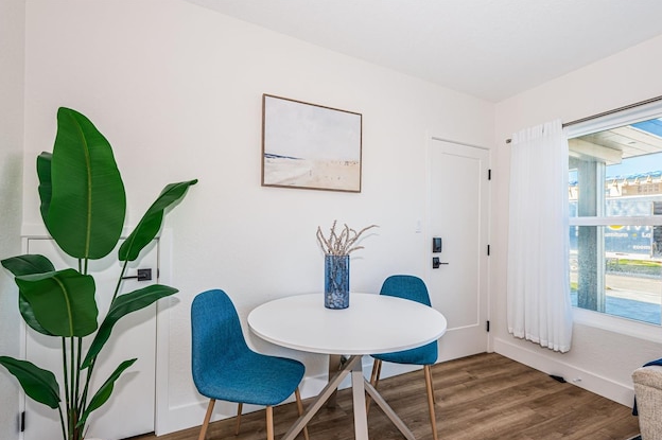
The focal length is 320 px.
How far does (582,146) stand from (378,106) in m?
1.84

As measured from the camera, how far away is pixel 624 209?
250 cm

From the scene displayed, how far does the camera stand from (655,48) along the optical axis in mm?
2297

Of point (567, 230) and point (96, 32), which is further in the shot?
point (567, 230)

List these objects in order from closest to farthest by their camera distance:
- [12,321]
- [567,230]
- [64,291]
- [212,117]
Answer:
1. [64,291]
2. [12,321]
3. [212,117]
4. [567,230]

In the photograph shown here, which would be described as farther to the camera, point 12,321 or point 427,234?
point 427,234

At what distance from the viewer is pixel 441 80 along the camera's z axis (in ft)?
9.84

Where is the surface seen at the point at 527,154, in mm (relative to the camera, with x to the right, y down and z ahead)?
(1863, -622, 3034)

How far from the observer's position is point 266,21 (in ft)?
7.28

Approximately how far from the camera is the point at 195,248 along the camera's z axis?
6.73ft

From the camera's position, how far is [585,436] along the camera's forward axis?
1.99 meters

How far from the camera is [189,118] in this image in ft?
6.74

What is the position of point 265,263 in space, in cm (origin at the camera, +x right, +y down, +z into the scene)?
(-47, 31, 228)

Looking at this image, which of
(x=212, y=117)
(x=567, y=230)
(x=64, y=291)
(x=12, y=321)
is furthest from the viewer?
(x=567, y=230)

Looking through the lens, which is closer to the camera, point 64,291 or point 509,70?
point 64,291

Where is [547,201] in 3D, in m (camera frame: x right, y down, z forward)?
(1.91, -0.16, 2.82)

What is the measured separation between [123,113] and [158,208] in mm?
769

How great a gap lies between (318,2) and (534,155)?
2318 millimetres

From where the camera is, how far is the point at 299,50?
2.42 meters

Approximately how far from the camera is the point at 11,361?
129 cm

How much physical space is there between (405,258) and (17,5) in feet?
9.70

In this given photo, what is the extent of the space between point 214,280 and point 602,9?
9.85ft

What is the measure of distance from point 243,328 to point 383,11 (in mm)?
2305
